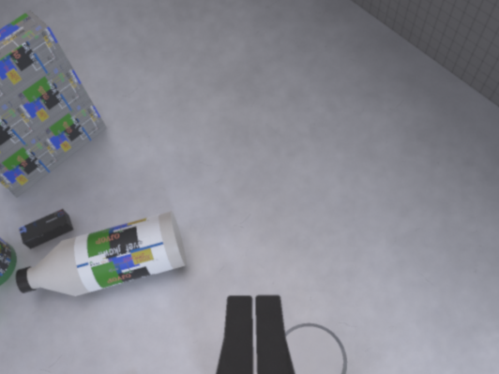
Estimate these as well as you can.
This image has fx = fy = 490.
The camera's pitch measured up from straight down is 28 degrees.
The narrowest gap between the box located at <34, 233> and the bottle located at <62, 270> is 3.5 centimeters.
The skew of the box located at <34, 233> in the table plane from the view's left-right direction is 26 degrees.
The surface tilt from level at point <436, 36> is 90 degrees.
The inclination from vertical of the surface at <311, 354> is 90 degrees.
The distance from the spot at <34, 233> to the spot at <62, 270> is 10.3 centimeters.
